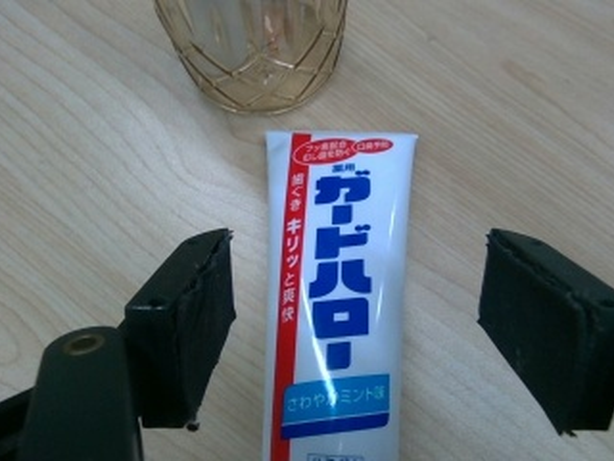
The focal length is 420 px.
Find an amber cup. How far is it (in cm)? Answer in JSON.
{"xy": [252, 47], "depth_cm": 14.6}
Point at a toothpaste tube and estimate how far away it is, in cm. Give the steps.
Location: (338, 289)
Opposite edges: (270, 295), (402, 298)
Apparent size = √((402 − 270)² + (298 − 295)²) = 132 px
Physical size ≈ 4.3 cm
Depth = focal length × physical size / apparent size = 420 × 4.3 / 132 = 13.7 cm
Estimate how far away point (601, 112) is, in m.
0.184
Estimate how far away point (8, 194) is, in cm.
16.9
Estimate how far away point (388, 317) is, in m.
0.128
